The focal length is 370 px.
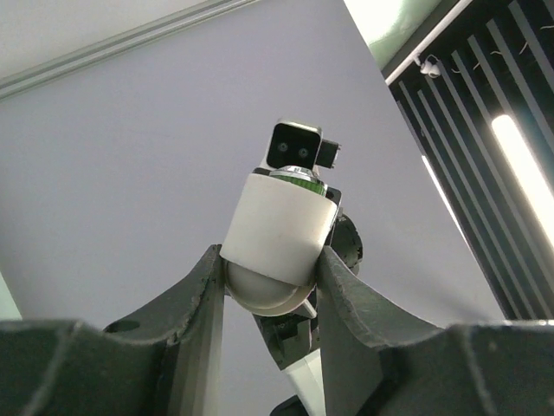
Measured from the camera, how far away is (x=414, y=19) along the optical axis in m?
2.182

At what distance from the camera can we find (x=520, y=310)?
105.28 inches

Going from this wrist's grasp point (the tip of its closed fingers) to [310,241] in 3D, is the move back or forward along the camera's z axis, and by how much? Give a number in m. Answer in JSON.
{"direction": "back", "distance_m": 0.026}

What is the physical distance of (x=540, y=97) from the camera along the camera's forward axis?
6.252 feet

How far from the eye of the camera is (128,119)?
0.843 meters

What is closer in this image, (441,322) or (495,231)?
(441,322)

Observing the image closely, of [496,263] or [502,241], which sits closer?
[502,241]

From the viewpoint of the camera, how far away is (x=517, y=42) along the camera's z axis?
194.2 cm

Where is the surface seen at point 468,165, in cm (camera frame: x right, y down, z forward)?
(137.6, -30.7, 264.4)

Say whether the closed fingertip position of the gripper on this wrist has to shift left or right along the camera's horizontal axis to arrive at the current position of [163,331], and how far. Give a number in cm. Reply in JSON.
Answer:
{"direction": "left", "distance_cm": 2.0}

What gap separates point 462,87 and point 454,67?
0.476 ft

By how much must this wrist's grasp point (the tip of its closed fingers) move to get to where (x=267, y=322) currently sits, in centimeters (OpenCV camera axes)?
(-0.8, 9.7, 22.4)

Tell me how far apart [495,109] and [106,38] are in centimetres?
222.6

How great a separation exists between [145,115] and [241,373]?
61.5 centimetres

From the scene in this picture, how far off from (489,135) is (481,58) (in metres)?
0.521

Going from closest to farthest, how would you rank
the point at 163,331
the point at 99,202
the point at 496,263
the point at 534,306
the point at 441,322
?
the point at 163,331 → the point at 99,202 → the point at 441,322 → the point at 534,306 → the point at 496,263

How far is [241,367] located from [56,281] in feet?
1.435

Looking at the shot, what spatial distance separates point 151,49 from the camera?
34.05 inches

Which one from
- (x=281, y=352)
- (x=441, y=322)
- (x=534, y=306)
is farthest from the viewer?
(x=534, y=306)

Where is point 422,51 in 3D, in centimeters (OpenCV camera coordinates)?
(95.1, -101.9, 240.5)

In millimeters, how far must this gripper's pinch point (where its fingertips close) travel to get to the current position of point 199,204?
718

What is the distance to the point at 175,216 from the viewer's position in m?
0.835

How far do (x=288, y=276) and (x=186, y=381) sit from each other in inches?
2.12

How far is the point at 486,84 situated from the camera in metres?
2.259

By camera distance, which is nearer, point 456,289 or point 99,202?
point 99,202

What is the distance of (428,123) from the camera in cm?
286.8

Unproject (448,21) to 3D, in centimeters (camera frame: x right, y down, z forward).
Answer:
(96.7, -105.0, 206.9)
